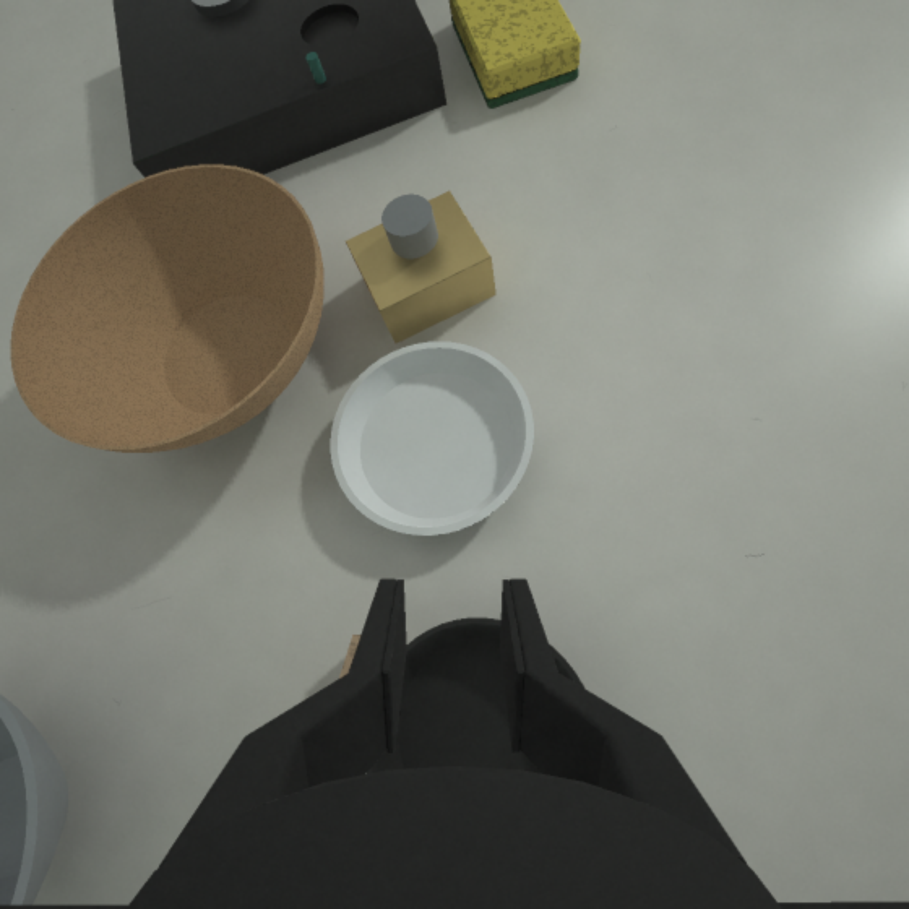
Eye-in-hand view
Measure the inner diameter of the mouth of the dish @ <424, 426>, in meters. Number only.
0.092

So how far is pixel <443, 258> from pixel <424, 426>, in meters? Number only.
0.086

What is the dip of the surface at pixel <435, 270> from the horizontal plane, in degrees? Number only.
0

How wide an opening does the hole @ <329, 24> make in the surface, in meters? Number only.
0.039

